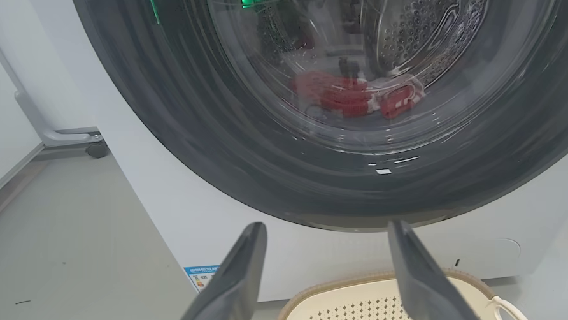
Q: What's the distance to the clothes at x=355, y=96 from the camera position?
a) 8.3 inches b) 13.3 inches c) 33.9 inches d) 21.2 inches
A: b
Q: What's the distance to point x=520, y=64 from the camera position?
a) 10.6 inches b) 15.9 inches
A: a
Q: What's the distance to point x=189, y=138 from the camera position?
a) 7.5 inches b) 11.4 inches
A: b
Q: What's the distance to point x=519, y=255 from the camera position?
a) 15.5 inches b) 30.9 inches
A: a
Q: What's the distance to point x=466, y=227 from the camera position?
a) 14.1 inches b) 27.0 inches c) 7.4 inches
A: a
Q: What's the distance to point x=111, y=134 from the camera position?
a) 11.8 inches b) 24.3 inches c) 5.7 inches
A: a
